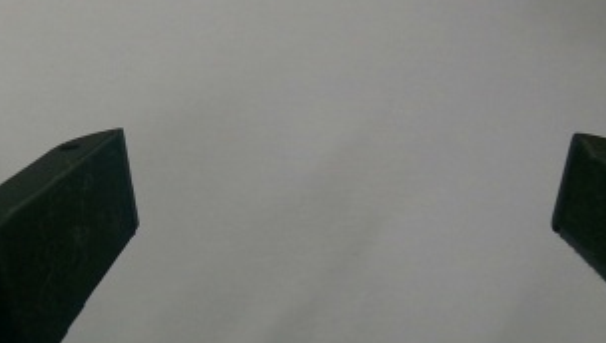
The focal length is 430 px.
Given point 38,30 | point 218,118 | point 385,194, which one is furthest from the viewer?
point 38,30

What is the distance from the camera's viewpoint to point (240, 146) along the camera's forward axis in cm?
23.2

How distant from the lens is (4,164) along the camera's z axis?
0.227m

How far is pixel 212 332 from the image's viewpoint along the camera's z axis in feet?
0.617

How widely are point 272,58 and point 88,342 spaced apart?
0.174 meters

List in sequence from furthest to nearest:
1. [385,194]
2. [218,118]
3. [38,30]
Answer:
1. [38,30]
2. [218,118]
3. [385,194]

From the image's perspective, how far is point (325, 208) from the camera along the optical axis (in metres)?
0.215

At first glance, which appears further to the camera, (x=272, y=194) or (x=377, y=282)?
(x=272, y=194)

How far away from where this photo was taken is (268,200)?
217mm

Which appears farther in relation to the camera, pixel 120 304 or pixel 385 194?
pixel 385 194

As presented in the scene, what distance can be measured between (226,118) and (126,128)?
54 millimetres

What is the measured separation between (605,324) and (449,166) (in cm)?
9.8

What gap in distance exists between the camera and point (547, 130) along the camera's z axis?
0.235 m

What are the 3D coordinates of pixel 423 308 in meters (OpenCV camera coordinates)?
(0.054, 0.061, 0.193)

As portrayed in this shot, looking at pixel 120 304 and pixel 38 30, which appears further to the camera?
pixel 38 30

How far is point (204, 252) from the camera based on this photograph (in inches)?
8.06

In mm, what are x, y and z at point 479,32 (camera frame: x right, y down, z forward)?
(113, -89, 269)

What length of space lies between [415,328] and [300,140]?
0.356 feet

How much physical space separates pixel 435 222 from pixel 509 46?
132 mm

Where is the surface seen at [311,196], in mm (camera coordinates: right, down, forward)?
(5, 12, 218)

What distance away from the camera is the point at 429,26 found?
0.272 metres

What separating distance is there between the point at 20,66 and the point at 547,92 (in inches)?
12.26

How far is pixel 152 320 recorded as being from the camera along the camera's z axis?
0.191 meters
